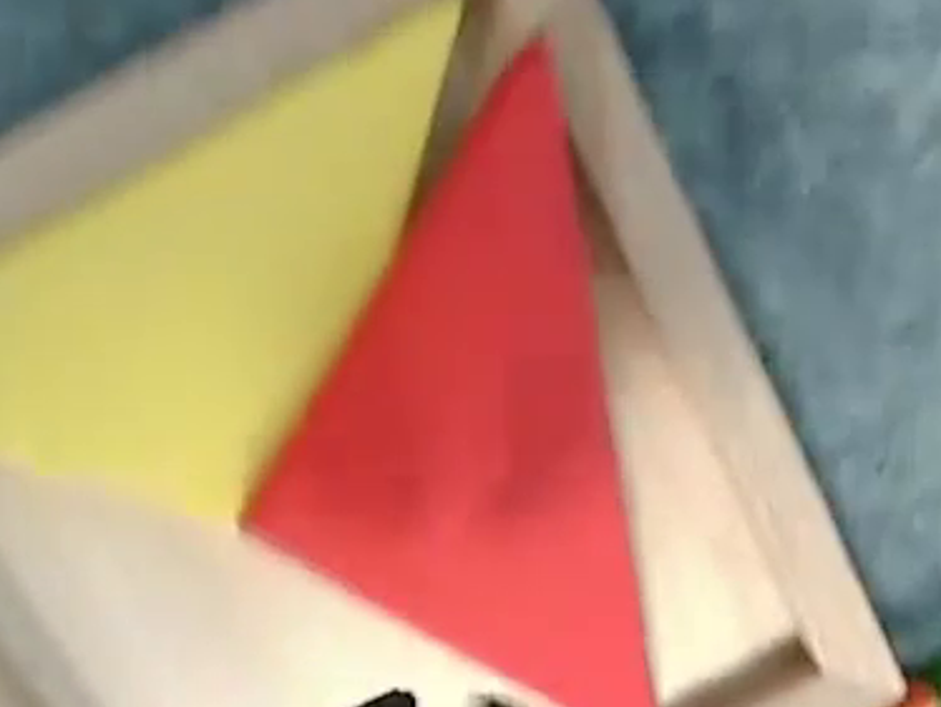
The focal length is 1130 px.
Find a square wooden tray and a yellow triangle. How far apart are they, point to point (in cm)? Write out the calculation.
Square wooden tray: at (84, 642), depth ≈ 15.8 cm
Yellow triangle: at (142, 345), depth ≈ 14.1 cm
Gap across the image ≈ 4.1 cm
Depth gap = 15.8 − 14.1 = 1.7 cm
Distance = √(gap across the image² + depth gap²) = √(4.1² + 1.7²) = 4.4 cm
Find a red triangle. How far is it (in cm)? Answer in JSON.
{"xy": [444, 479], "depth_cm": 14.7}
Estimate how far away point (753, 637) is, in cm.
16.4
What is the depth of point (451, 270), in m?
0.141
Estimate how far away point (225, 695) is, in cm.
16.1
